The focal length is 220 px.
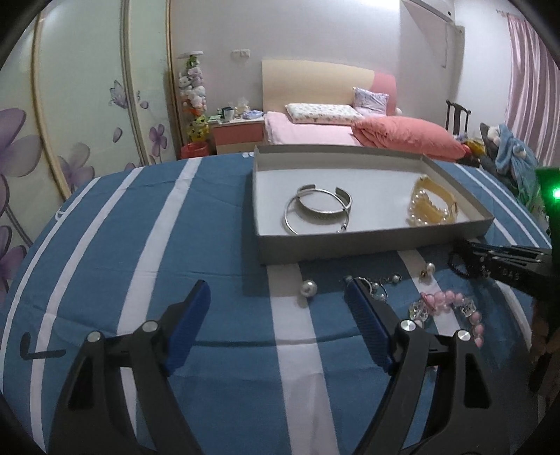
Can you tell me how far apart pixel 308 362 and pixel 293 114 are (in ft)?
5.933

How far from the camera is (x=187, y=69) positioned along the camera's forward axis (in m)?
1.388

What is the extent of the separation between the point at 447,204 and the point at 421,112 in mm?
2767

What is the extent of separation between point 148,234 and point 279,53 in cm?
213.9

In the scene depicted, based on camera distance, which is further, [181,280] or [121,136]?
[121,136]

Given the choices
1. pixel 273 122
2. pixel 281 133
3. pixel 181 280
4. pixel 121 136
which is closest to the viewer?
pixel 181 280

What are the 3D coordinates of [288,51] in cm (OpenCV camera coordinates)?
(9.0, -168.4, 153.8)

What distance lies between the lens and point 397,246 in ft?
0.613

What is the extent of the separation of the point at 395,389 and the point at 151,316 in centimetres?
17.0

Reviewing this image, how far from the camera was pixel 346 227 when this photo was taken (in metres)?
0.210

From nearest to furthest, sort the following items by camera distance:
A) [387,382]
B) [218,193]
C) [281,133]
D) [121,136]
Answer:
1. [387,382]
2. [218,193]
3. [121,136]
4. [281,133]

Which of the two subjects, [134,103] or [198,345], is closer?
[198,345]

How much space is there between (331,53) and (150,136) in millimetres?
1843

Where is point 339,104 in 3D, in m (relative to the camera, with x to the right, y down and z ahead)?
(0.611, -1.259, 1.862)

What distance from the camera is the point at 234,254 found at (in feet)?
0.635

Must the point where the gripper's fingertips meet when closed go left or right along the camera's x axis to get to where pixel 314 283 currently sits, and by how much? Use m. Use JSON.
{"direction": "right", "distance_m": 0.027}

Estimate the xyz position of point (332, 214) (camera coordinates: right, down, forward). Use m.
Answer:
(0.056, -0.015, 0.225)

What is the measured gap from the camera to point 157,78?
123.9cm

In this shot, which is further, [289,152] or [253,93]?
[253,93]

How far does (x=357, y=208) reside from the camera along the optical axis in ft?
0.813

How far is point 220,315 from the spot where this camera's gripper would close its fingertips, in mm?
56

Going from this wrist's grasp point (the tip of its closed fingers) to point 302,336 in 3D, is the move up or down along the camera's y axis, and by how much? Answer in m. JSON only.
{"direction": "down", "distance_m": 0.040}

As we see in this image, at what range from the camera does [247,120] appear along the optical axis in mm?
1676

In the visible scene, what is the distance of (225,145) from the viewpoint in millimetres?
1788

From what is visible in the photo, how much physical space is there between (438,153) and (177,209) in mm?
1425

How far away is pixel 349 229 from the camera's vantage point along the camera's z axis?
219 millimetres

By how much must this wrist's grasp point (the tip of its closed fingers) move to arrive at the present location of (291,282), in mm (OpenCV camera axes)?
(10, 9, 40)
